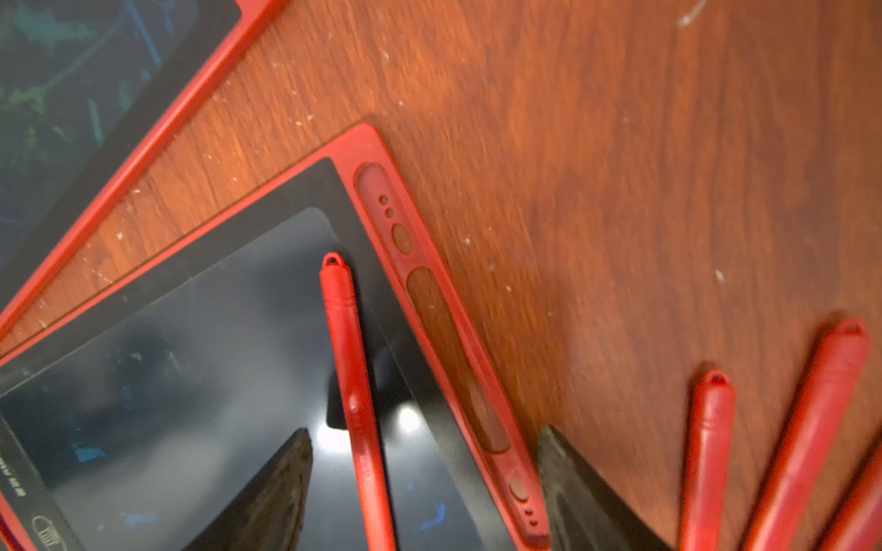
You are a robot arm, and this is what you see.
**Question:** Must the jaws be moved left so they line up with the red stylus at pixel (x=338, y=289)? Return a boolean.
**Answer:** True

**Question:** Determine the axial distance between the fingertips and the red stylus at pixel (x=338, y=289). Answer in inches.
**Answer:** 0.6 inches along the approach axis.

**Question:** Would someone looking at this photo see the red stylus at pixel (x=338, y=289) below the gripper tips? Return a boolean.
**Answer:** False.

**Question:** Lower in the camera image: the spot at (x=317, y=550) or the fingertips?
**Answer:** In the camera image, the spot at (x=317, y=550) appears lower than the fingertips.

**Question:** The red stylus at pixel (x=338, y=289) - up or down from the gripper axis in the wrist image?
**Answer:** Up from the camera's view.

